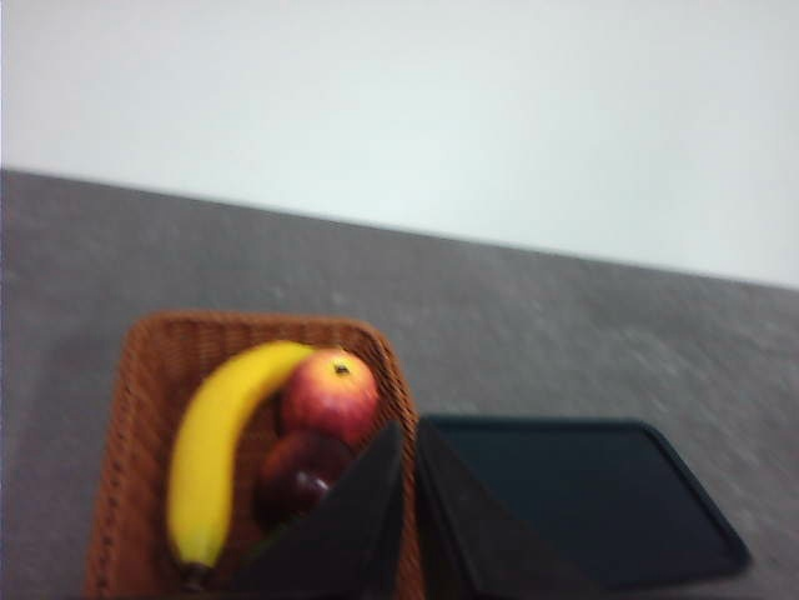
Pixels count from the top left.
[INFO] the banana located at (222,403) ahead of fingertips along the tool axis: 0.23 metres
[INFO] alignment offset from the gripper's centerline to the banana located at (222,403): 0.13 metres left, then 0.13 metres down
